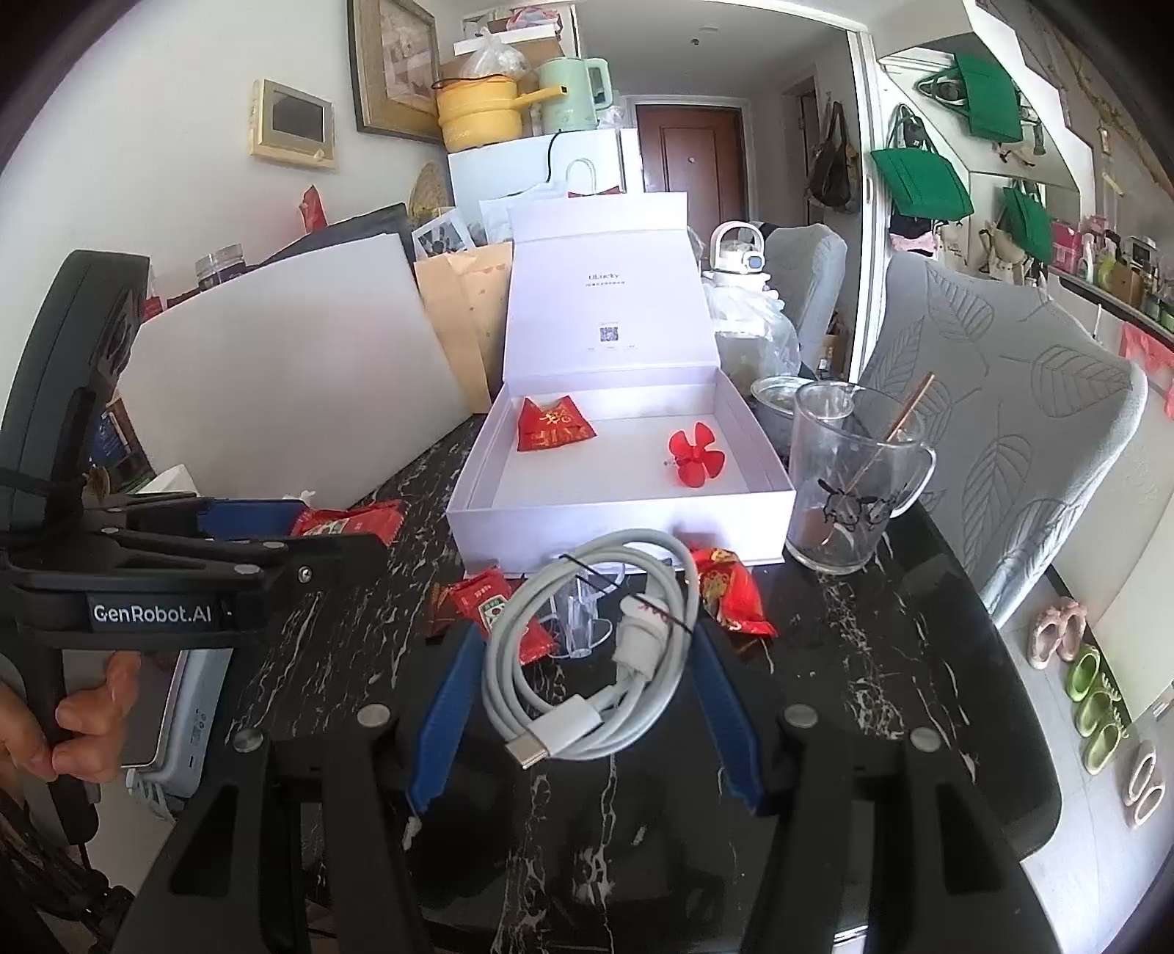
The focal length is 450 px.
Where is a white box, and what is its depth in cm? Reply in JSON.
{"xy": [609, 326], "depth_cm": 45.4}
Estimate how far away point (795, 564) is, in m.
0.287
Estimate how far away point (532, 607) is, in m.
0.130
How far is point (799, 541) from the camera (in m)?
0.278
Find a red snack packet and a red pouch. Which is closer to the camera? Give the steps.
Red snack packet: pixel (731, 597), depth ≈ 22.7 cm
Red pouch: pixel (556, 425), depth ≈ 42.5 cm
Comparison: 22.7 < 42.5
Closer: red snack packet
